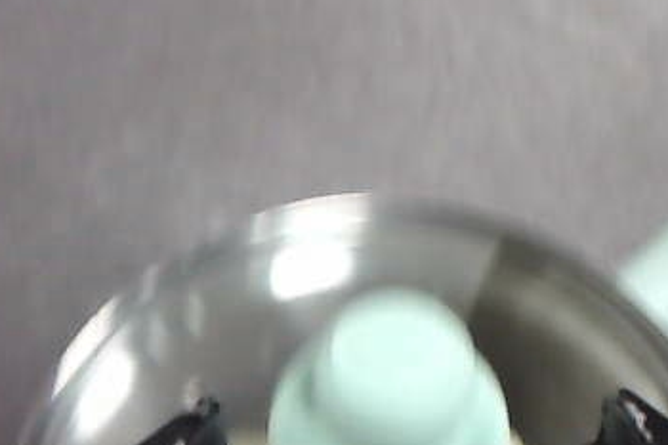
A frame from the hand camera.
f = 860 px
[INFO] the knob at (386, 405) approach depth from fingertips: 2.2 cm
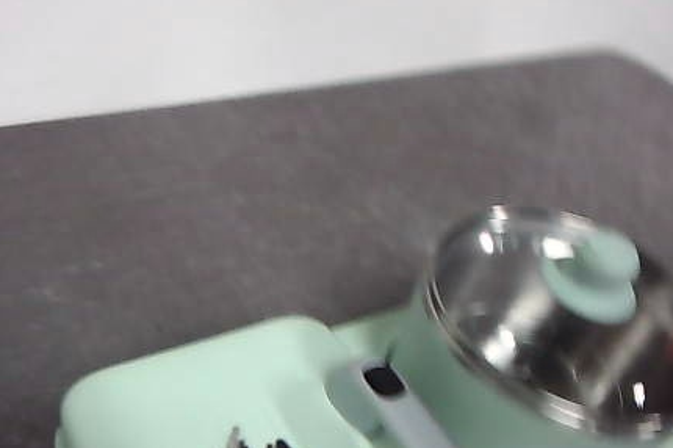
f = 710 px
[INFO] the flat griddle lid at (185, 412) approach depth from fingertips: 20.6 cm
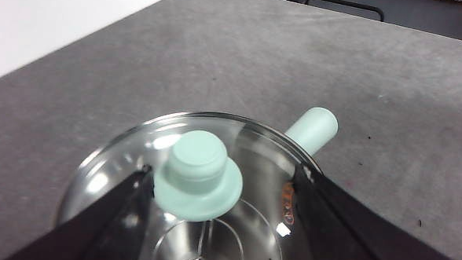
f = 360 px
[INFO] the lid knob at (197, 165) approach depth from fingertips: 4.1 cm
